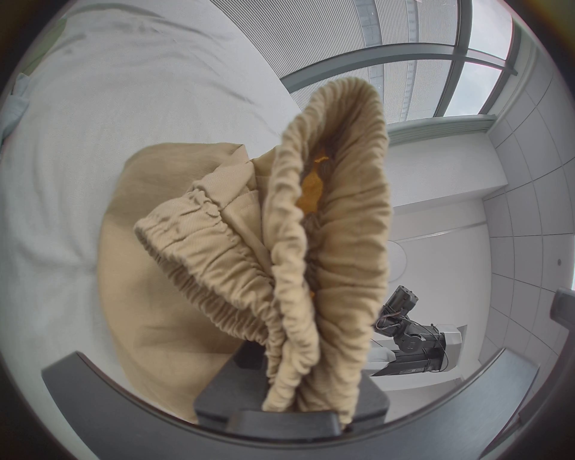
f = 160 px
From this vantage point, how far off is the point at 392,246? Measure in m.
Answer:
Around 2.090 m.
Need to know the nearer one: the point at 402,239 or the point at 160,121.
Answer:
The point at 160,121, by the look of it.
The point at 167,124 or the point at 292,107: which one is farther away from the camera?
Answer:
The point at 292,107, I'd say.
Please compute the straight-line distance between the point at 392,246 and the point at 260,133. Measure in m.
Answer:
About 2.441 m.
